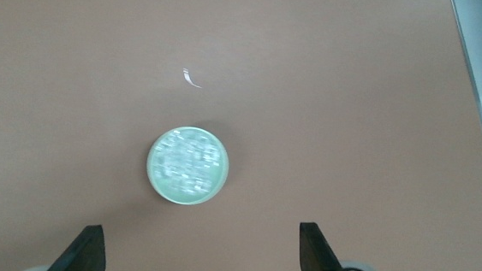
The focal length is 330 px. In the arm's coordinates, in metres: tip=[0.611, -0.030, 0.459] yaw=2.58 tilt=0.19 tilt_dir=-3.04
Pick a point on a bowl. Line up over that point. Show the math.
Bowl: pixel (187, 165)
Spot straight below the gripper: (180, 142)
Offset right in the image: about 0.012 m
Offset up in the image: about -0.041 m
Image right, in the arm's axes = (cos(yaw), sin(yaw)) = (cos(2.58), sin(2.58)) = (-0.846, 0.533)
Image up, in the arm's axes = (-sin(yaw), cos(yaw)) = (-0.533, -0.846)
Move = offset right * image right + offset up * image up = 0.012 * (-0.846, 0.533) + (-0.041) * (-0.533, -0.846) = (0.012, 0.041) m
Goal = tip + move = (0.611, -0.030) + (0.012, 0.041) = (0.623, 0.011) m
Length of the move = sqrt(0.012^2 + 0.041^2) = 0.043 m
Lined up before moving (within 0.02 m)? 0.043 >= 0.02, so no
